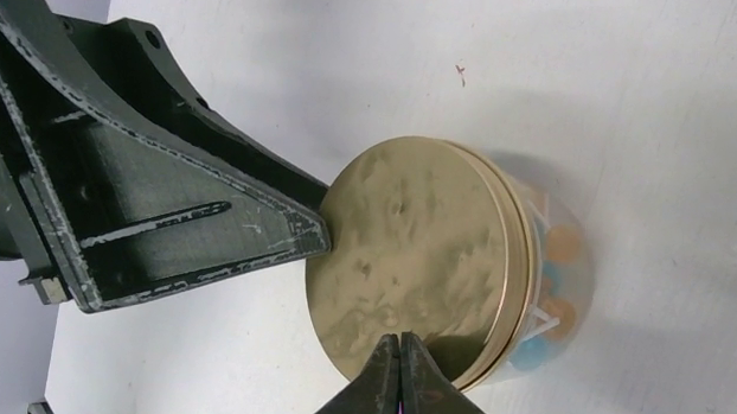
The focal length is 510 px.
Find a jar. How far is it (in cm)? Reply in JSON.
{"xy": [456, 263], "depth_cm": 14.7}
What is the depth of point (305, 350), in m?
0.288
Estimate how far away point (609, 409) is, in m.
0.179
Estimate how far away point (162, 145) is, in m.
0.161
